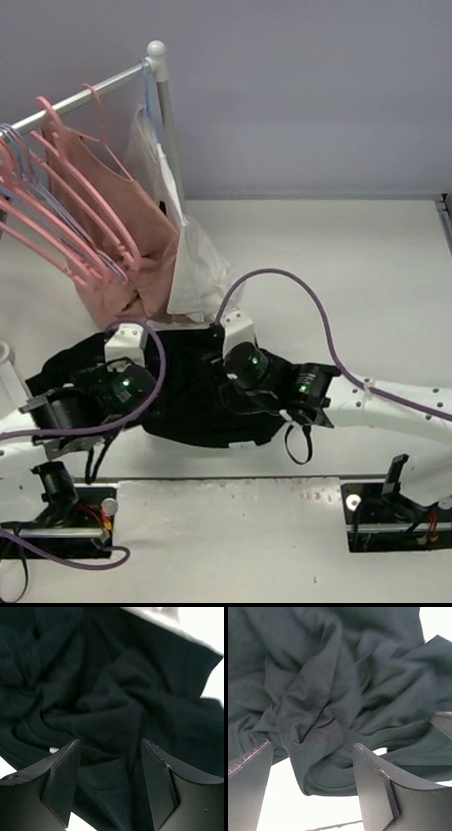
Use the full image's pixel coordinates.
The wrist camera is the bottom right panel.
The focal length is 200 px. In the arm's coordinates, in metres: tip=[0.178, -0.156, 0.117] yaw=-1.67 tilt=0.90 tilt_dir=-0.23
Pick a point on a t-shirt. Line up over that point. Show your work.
T-shirt: pixel (310, 691)
Where the gripper would land: (306, 742)
Error right in the image ≈ 0.004 m
Error up in the image ≈ 0.050 m
Image right, in the arm's axes = (cos(yaw), sin(yaw)) = (cos(-1.67), sin(-1.67)) = (-0.099, -0.995)
Image up, in the arm's axes = (-sin(yaw), cos(yaw)) = (0.995, -0.099)
Move = error right * image right + error up * image up = 0.004 * (-0.099, -0.995) + 0.050 * (0.995, -0.099) = (0.049, -0.009) m
Goal = tip + move = (0.178, -0.156) + (0.049, -0.009) = (0.227, -0.165) m
Distance to move = sqrt(0.049^2 + (-0.009)^2) = 0.050 m
Already lined up (within 0.02 m)? 0.050 >= 0.02, so no
